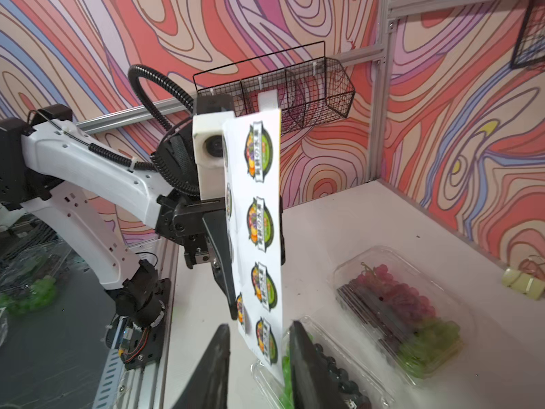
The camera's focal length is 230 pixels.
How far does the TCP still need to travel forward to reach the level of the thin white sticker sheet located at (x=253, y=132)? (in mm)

27 millimetres

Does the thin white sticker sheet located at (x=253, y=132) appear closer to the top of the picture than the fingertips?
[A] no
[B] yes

B

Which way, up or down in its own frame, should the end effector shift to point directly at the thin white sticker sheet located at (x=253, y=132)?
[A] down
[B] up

B

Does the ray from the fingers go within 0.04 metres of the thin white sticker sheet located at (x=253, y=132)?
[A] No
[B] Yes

A

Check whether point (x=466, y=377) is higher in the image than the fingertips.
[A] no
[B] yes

A

